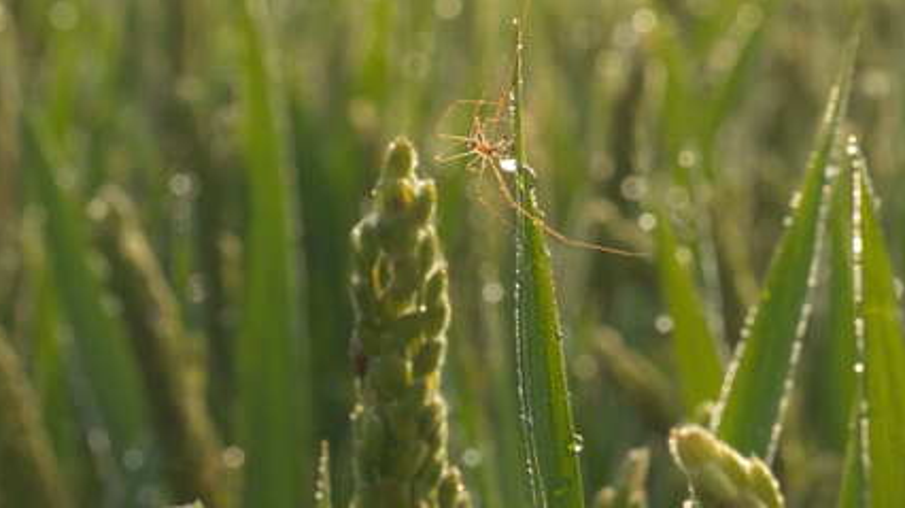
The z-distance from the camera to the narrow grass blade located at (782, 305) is 13.6 inches.
